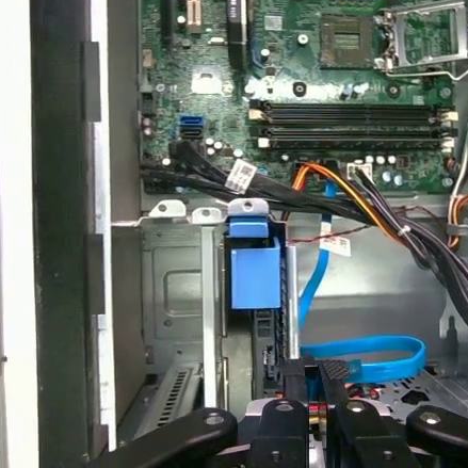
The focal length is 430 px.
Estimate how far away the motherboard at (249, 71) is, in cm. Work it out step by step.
Physical size ≈ 24.1 cm
Edges: (142, 70), (449, 75)
Size in pixels = √((449 - 142)² + (75 - 70)²) = 307 px
Distance from the camera = focal length · physical size / size in pixels = 430 · 24.1 / 307 = 33.8 cm
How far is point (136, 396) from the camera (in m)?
0.285
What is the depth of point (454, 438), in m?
0.101
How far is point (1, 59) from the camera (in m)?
0.324
